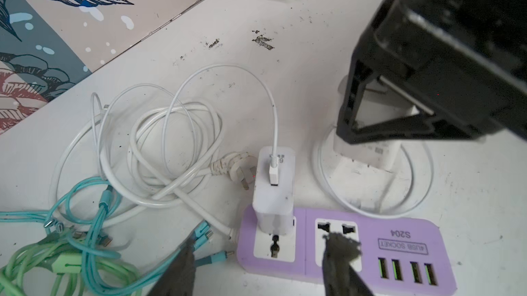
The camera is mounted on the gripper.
| distance camera to the white adapter at <272, 197> | 0.16 metres |
| L/R of the white adapter at <272, 197> w.r.t. gripper | Right |
